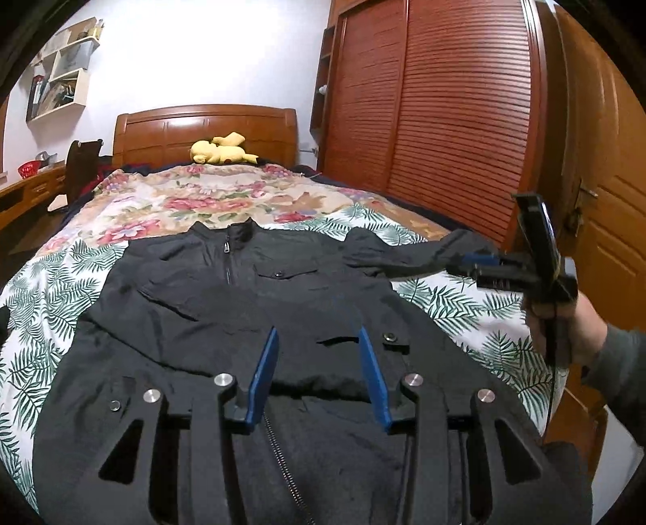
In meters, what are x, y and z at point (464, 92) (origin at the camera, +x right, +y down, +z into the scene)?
(0.550, -0.679, 0.651)

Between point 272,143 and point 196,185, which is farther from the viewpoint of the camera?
point 272,143

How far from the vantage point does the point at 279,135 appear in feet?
5.758

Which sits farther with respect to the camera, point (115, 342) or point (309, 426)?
point (115, 342)

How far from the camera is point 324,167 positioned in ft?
5.583

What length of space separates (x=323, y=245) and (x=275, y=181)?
3.151ft

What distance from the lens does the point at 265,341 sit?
0.334 ft

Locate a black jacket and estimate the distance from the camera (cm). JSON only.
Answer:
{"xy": [283, 307], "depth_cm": 35.3}

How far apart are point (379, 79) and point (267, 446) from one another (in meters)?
1.518

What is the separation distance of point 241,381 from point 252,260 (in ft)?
1.335

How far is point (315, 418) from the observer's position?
18.9 cm

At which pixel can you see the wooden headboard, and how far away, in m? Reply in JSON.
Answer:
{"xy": [202, 129], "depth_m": 1.448}

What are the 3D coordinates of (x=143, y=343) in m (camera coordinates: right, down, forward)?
(-0.219, 0.092, 0.241)

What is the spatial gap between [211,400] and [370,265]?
1.375ft

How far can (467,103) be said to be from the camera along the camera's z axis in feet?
2.160

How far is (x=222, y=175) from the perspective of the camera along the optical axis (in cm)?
132.6

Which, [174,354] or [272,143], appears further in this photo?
[272,143]

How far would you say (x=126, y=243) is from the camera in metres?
0.492

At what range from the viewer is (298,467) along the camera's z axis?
146 mm

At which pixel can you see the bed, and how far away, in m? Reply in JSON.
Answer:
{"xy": [170, 202], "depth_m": 0.851}

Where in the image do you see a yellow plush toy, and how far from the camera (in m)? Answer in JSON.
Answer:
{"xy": [222, 152], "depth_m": 1.437}
